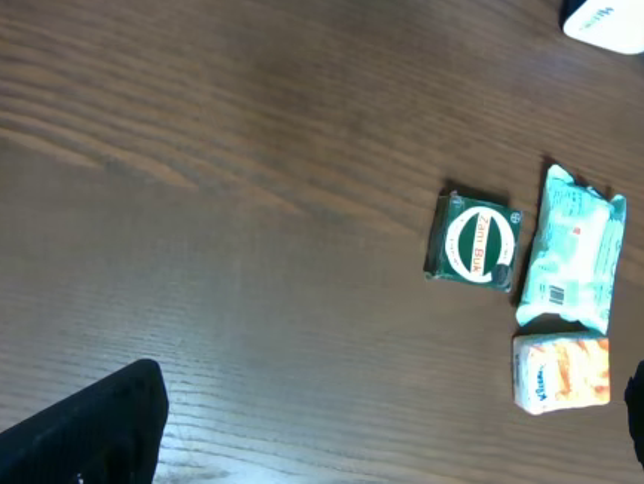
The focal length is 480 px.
(1) How far does the hand have to reach forward to get level with the teal pack?
(a) 27 centimetres
(b) 15 centimetres
Solution: (a) 27 centimetres
(2) For alignment with the teal pack, would you move the gripper left or right?
(a) left
(b) right
Solution: (b) right
